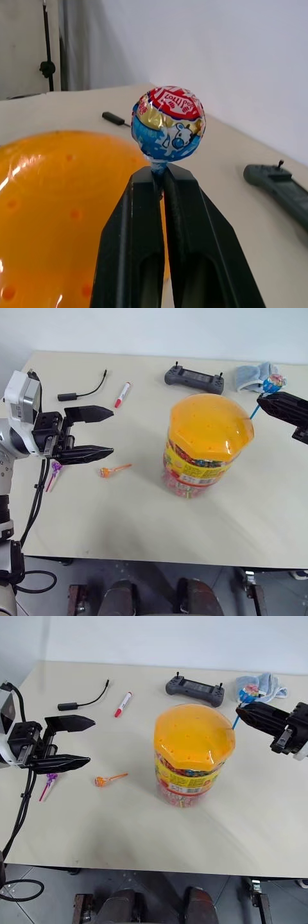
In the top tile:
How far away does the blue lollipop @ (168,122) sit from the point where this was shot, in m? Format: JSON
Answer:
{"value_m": 0.079}
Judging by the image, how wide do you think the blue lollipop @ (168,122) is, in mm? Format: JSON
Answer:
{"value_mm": 26}
